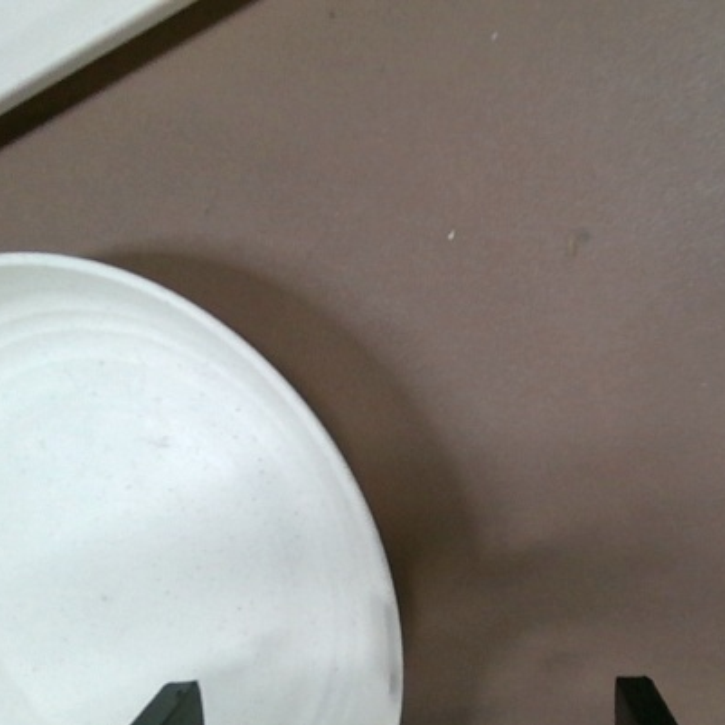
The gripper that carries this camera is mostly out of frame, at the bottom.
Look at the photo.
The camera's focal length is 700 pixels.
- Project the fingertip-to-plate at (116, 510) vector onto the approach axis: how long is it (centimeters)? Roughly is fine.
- 4 cm
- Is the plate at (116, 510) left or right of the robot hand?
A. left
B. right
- A. left
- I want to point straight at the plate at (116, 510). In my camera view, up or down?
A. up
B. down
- A. up
